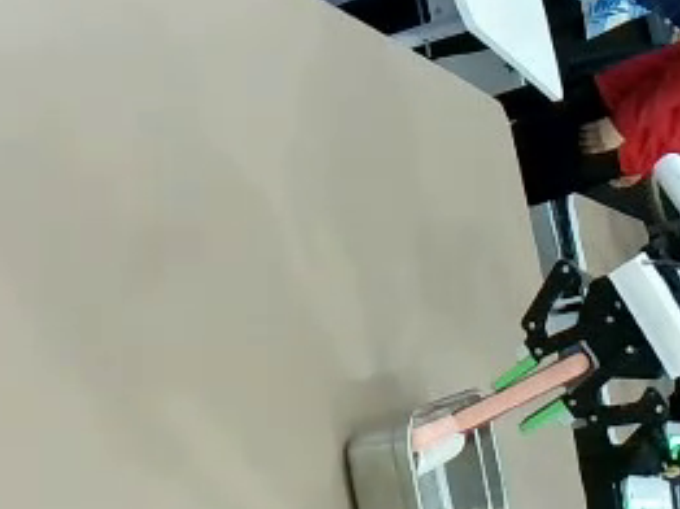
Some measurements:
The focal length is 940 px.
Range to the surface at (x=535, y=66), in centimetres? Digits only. 156.5
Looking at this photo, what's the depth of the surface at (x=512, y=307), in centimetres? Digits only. 108.9
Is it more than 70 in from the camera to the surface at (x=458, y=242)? no
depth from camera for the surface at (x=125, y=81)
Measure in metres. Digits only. 0.520
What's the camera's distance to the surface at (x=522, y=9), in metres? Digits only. 1.577
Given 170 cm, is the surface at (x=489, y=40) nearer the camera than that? yes
